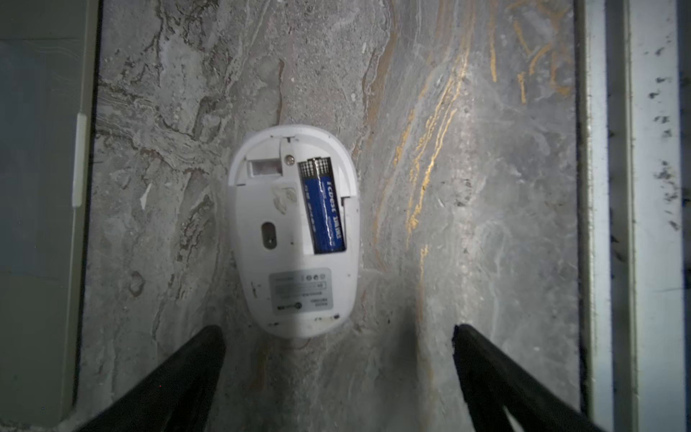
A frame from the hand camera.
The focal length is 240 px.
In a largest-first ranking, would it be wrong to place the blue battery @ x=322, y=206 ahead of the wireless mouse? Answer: yes
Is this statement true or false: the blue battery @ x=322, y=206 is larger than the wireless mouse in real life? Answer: false
